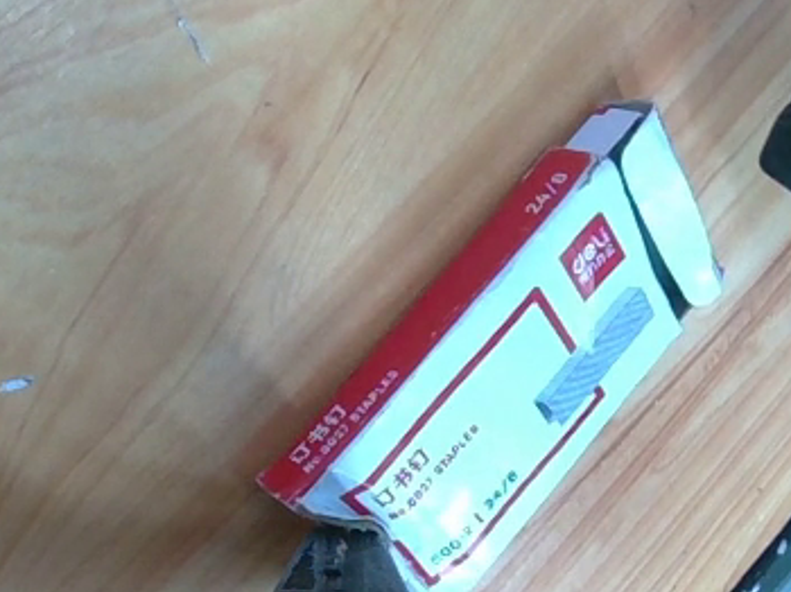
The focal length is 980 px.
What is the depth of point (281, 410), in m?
0.14
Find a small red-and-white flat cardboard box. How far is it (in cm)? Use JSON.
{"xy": [493, 392], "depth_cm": 14.5}
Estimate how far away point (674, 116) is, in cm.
16.2
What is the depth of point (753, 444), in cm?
21.1
